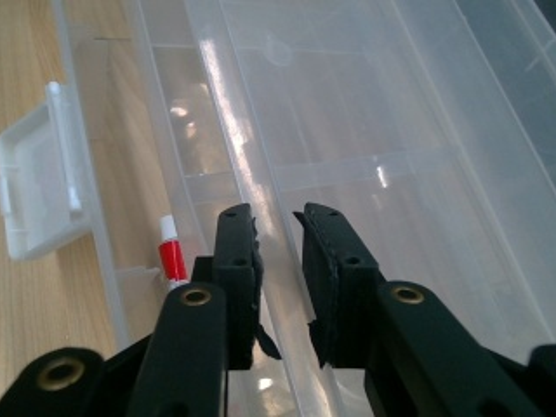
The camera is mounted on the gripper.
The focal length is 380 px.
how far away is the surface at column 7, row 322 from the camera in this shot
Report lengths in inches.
about 7.7 inches
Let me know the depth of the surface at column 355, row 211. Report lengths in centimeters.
about 19.9 centimeters
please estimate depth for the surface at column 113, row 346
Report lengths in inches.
about 8.5 inches
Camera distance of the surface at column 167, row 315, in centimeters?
about 6.4 centimeters
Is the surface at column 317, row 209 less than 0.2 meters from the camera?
yes
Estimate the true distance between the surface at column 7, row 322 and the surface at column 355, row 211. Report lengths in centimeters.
about 19.9 centimeters
